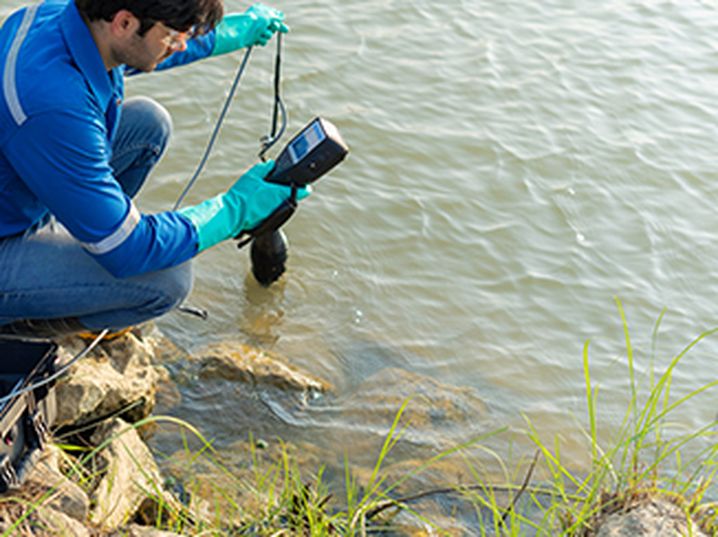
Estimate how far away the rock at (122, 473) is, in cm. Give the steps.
Edges: (119, 417), (119, 527)
Actual span ≈ 34.1 cm
Span in pixels = 527 - 417 = 110 px
Focal length ≈ 820 px
Depth = focal length × actual span / span in pixels = 820 × 34.1 / 110 = 254.2 cm
